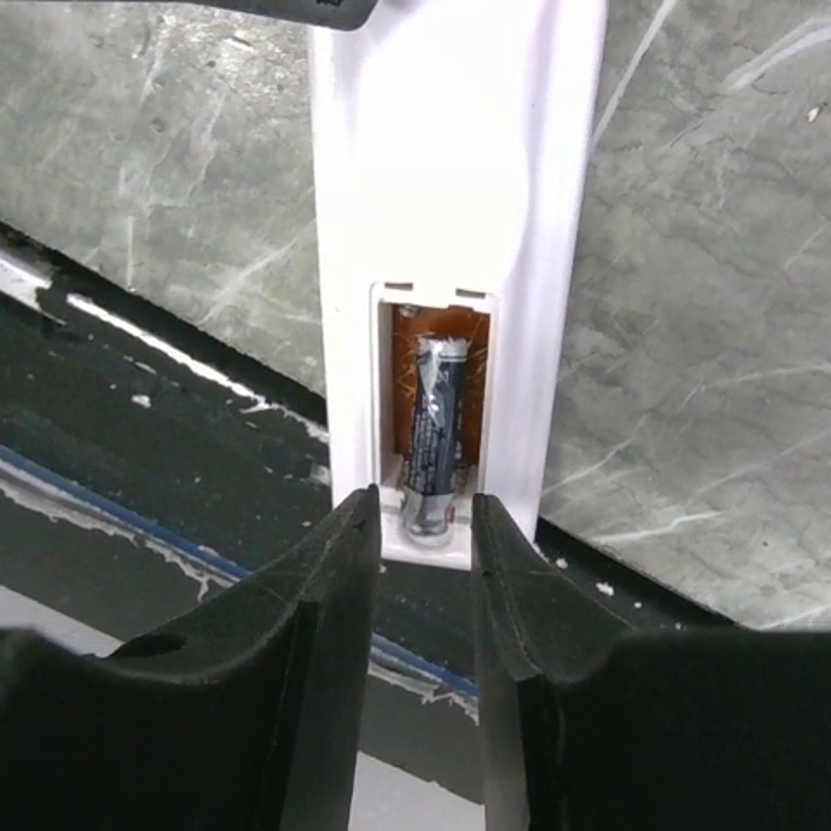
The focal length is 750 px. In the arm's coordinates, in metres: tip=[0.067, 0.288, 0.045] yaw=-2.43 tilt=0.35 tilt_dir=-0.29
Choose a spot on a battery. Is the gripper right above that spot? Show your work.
Battery: pixel (430, 483)
Where the gripper would land: (433, 475)
Error right in the picture ≈ -0.001 m
Error up in the picture ≈ -0.002 m
Picture right, in the arm's axes = (cos(yaw), sin(yaw)) = (cos(-2.43), sin(-2.43)) = (-0.757, -0.653)
Picture up, in the arm's axes = (-sin(yaw), cos(yaw)) = (0.653, -0.757)
Move = error right × picture right + error up × picture up = -0.001 × (-0.757, -0.653) + (-0.002) × (0.653, -0.757) = (-0.001, 0.002) m
New position = tip + move = (0.067, 0.288) + (-0.001, 0.002) = (0.066, 0.290) m
Distance to move = √((-0.001)² + 0.002²) = 0.002 m
Lined up (within 0.02 m)? 0.002 < 0.02, so yes
